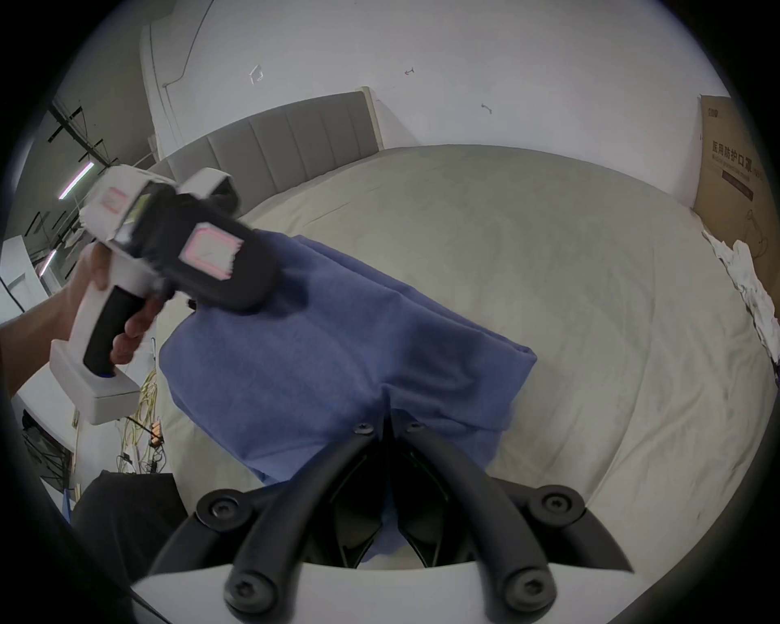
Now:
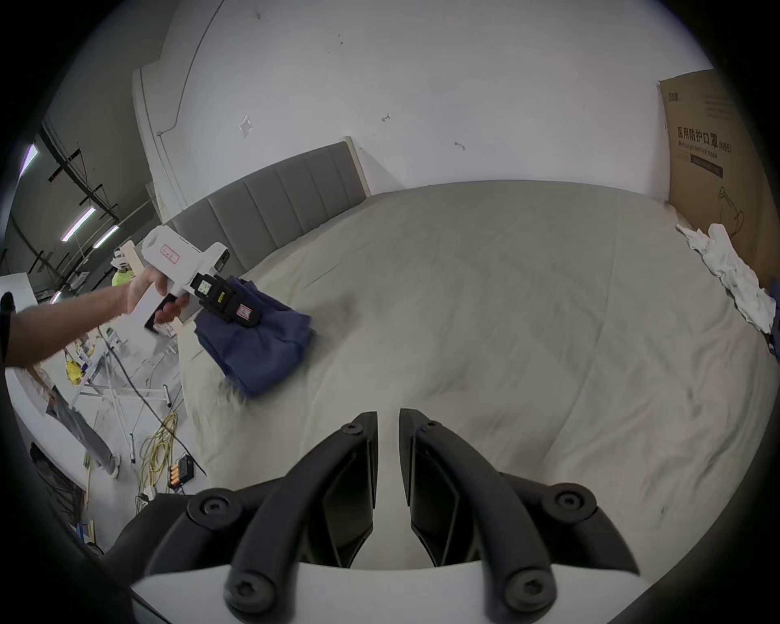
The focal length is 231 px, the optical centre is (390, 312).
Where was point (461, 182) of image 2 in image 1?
[483, 145]
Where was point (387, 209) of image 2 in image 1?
[403, 160]
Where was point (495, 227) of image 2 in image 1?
[528, 185]
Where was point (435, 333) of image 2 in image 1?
[473, 278]
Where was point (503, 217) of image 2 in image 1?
[535, 178]
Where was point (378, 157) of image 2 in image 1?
[396, 110]
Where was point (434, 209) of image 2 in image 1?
[457, 163]
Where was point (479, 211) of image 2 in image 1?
[508, 169]
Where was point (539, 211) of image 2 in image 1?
[572, 180]
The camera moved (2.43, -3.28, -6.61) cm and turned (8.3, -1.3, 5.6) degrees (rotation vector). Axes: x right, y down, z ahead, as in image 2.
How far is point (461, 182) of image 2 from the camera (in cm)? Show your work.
Same point in image 1: (483, 145)
Lens distortion: too large to triangulate
Estimated depth ≈ 89.2 cm
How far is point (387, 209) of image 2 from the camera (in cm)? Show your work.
Same point in image 1: (403, 160)
Lens distortion: too large to triangulate
Estimated depth ≈ 78.9 cm
